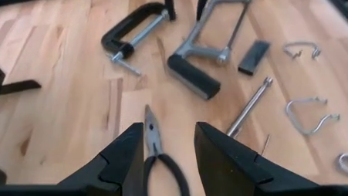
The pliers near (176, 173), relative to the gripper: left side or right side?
Right.
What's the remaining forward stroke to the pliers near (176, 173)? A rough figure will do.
14 cm.
